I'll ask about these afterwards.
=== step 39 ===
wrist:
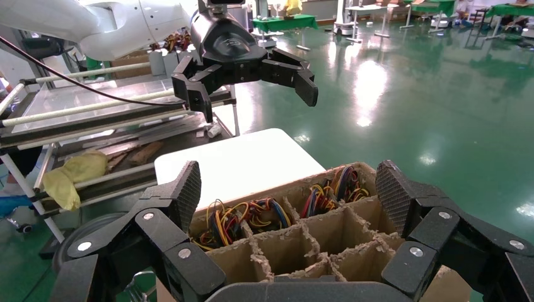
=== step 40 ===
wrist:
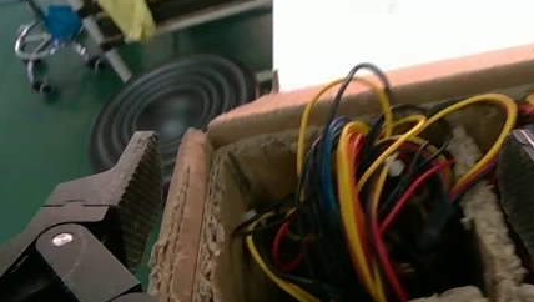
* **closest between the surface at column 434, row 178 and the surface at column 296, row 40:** the surface at column 434, row 178
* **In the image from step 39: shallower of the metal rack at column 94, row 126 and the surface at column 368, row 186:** the surface at column 368, row 186
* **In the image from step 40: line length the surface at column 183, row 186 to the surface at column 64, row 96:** 2110 mm
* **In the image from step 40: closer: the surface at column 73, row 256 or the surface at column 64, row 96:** the surface at column 73, row 256
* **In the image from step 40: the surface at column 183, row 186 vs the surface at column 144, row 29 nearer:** the surface at column 183, row 186
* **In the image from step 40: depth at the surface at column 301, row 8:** 739 mm
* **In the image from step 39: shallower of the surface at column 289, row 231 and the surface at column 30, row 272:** the surface at column 289, row 231
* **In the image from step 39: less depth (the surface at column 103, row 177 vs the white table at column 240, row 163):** the white table at column 240, row 163
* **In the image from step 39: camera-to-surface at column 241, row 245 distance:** 450 mm
